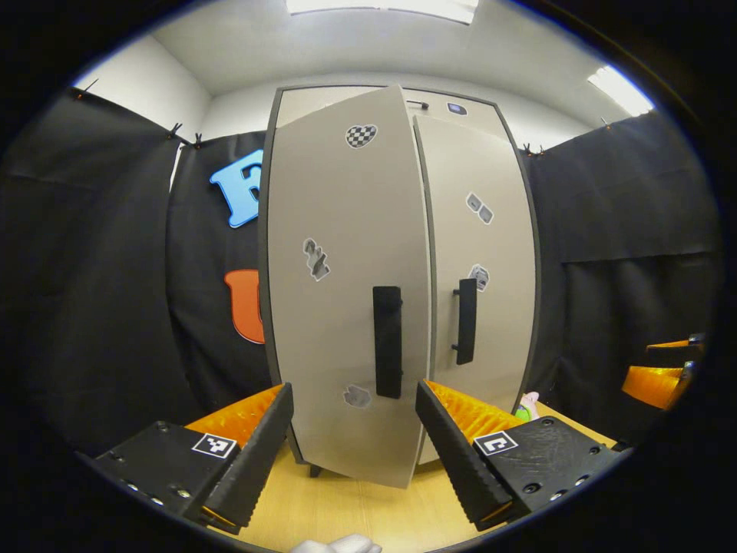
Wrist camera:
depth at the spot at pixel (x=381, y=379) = 11 in
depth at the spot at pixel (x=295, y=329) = 14 in
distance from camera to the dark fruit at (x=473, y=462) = Not found
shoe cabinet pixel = (x=400, y=292)
